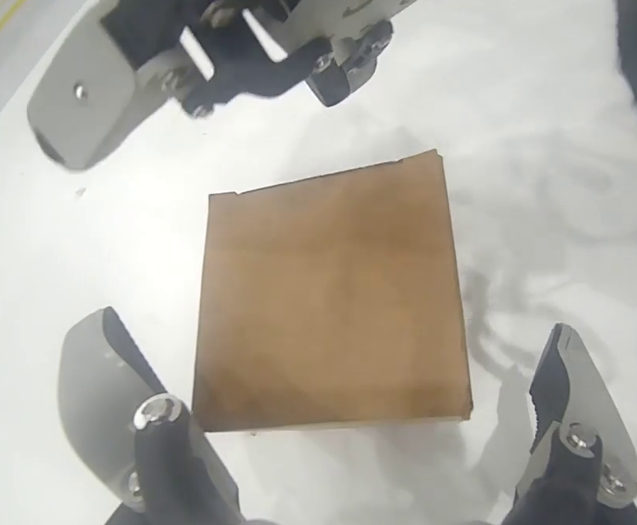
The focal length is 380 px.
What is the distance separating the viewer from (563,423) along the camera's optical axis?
0.077 metres

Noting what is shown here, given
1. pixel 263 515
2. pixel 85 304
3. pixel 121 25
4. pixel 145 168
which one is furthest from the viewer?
pixel 145 168

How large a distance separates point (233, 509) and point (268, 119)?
9.87 inches

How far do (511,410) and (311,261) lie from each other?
11.2 centimetres

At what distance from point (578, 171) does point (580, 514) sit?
0.179 m

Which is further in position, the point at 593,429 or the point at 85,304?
the point at 85,304

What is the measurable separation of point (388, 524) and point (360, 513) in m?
0.013

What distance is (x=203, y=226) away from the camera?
0.837 ft

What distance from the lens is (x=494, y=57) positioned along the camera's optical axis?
0.230m

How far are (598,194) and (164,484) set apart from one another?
0.214 meters

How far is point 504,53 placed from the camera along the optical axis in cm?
22.9

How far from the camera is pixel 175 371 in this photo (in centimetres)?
21.9

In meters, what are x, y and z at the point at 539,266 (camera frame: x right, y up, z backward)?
(0.107, -0.001, -0.171)

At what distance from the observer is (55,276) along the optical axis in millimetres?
286

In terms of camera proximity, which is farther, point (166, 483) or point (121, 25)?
point (121, 25)

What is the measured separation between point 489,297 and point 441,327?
0.286 feet

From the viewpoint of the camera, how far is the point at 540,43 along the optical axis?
223 mm

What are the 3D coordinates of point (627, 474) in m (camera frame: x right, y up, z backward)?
(0.069, -0.047, -0.068)

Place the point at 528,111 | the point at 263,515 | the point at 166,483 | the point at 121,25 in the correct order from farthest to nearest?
the point at 528,111
the point at 263,515
the point at 121,25
the point at 166,483

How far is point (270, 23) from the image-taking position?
9.6 centimetres

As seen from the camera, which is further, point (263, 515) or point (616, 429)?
point (263, 515)

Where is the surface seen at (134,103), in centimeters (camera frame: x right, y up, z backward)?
(-4.5, 3.9, -10.2)

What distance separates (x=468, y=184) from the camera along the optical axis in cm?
20.2
